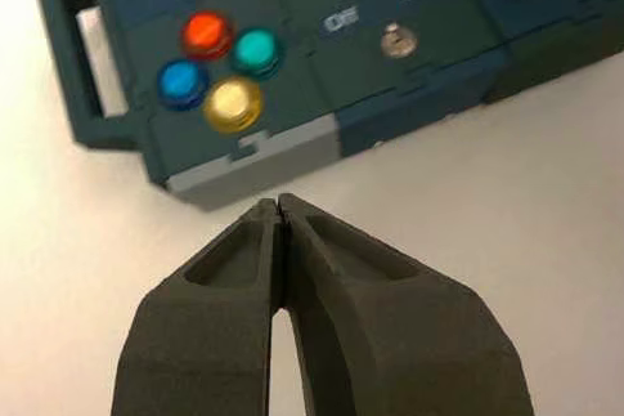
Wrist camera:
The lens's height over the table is 38.2cm.
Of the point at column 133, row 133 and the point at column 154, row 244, the point at column 133, row 133 is higher.
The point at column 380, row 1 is 8.6cm above the table.
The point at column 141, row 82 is 8.7cm above the table.
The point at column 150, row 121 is 8.7cm above the table.
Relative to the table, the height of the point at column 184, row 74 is 9.4cm.
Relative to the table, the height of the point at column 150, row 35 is 8.7cm.
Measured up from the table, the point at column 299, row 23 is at 8.6cm.
